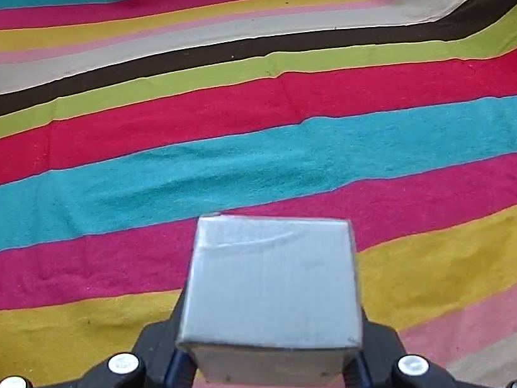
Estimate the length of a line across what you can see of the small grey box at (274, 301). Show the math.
Actual size ≈ 3.8 cm
Opposite edges: (184, 298), (360, 304)
Apparent size = sqrt((360 - 184)^2 + (304 - 298)^2) = 176 px
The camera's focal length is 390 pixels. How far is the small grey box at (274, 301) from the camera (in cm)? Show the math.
Depth = focal length * actual size / apparent size = 390 * 3.8 / 176 = 8.4 cm
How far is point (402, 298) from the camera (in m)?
0.164
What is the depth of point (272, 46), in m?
0.345
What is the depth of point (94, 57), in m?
0.363
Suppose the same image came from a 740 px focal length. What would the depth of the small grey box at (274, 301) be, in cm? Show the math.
Depth = focal length * actual size / apparent size = 740 * 3.8 / 176 = 16.0 cm
